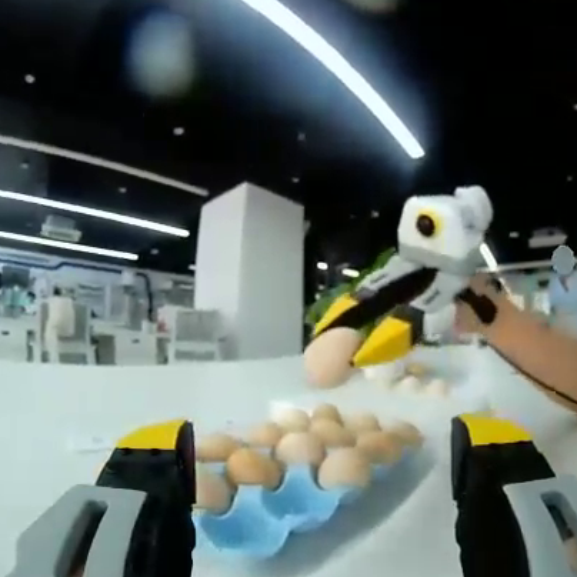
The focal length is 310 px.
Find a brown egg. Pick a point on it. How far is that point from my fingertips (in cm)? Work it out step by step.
Where the fingertips would meet: pixel (310, 398), depth ≈ 12.4 cm
Brown egg: pixel (327, 354), depth ≈ 21.8 cm
Forward = object depth - fingertip depth = 21.8 - 12.4 = 9.4 cm
Right of the fingertips ≈ 1.1 cm
Down from the fingertips ≈ 0.4 cm
Distance = sqrt(forward^2 + right^2 + down^2) = sqrt(9.4^2 + 1.1^2 + 0.4^2) = 9.5 cm
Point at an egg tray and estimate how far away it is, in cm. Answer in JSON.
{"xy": [262, 519], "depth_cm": 14.6}
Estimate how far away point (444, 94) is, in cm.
232.7
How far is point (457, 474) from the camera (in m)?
0.08
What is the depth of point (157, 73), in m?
1.95
